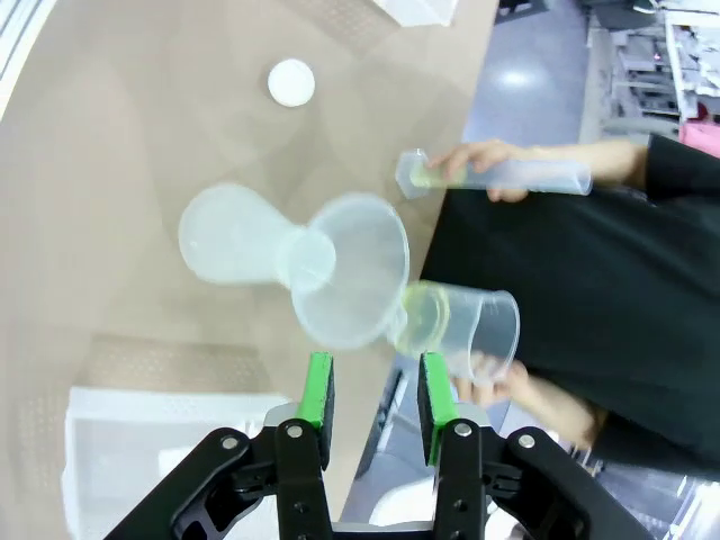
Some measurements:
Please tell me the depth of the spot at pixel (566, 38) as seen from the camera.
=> 2712 mm
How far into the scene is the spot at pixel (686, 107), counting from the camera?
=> 3319 mm
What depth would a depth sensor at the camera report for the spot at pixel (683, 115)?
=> 3192 mm
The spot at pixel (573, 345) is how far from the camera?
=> 506 mm
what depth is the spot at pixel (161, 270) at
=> 375 mm
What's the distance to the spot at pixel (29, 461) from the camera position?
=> 296 mm
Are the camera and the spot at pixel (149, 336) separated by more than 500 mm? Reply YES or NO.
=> NO
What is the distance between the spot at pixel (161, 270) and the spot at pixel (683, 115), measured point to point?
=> 4965 mm
